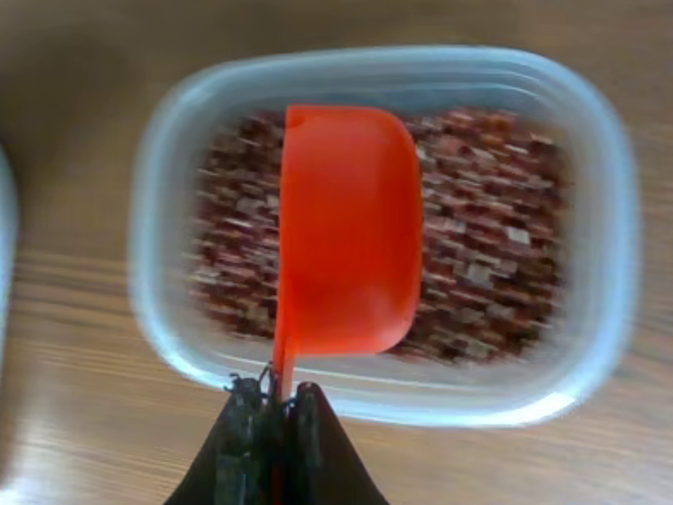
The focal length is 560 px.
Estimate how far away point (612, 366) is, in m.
0.217
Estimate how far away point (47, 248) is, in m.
0.311
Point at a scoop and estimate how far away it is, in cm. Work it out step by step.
Position in the image: (351, 179)
Opposite edges: (345, 355), (355, 106)
Apparent span = √((355 − 345)² + (355 − 106)²) = 249 px
True span ≈ 5.0 cm
Distance = focal length × true span ÷ apparent span = 560 × 5.0 ÷ 249 = 11.2 cm
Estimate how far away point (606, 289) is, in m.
0.156
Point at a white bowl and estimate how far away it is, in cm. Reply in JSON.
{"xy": [407, 79], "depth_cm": 18.7}
